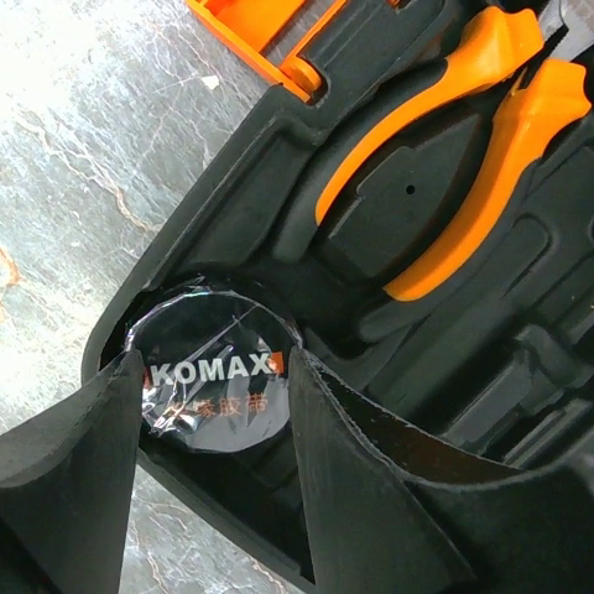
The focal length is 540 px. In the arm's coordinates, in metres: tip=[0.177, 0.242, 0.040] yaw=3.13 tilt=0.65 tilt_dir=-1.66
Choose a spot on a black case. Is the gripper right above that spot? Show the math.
Black case: pixel (567, 353)
Where the gripper would land: (215, 359)
Gap right in the picture ≈ 0.114 m
Gap up in the picture ≈ -0.007 m
Picture right, in the arm's axes = (cos(yaw), sin(yaw)) = (cos(3.13), sin(3.13)) = (-1.000, 0.012)
Picture up, in the arm's axes = (-sin(yaw), cos(yaw)) = (-0.012, -1.000)
Move = gap right · picture right + gap up · picture up = 0.114 · (-1.000, 0.012) + (-0.007) · (-0.012, -1.000) = (-0.114, 0.008) m
New position = tip + move = (0.177, 0.242) + (-0.114, 0.008) = (0.063, 0.250) m
Distance to move = √((-0.114)² + 0.008²) = 0.114 m
Lined up (within 0.02 m)? 0.114 ≥ 0.02, so no
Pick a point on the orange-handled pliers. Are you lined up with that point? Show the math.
Orange-handled pliers: pixel (545, 104)
Where the gripper would land: (215, 359)
Gap right in the picture ≈ 0.088 m
Gap up in the picture ≈ 0.068 m
Picture right, in the arm's axes = (cos(yaw), sin(yaw)) = (cos(3.13), sin(3.13)) = (-1.000, 0.012)
Picture up, in the arm's axes = (-sin(yaw), cos(yaw)) = (-0.012, -1.000)
Move = gap right · picture right + gap up · picture up = 0.088 · (-1.000, 0.012) + 0.068 · (-0.012, -1.000) = (-0.089, -0.067) m
New position = tip + move = (0.177, 0.242) + (-0.089, -0.067) = (0.088, 0.175) m
Distance to move = √((-0.089)² + (-0.067)²) = 0.111 m
Lined up (within 0.02 m)? 0.111 ≥ 0.02, so no
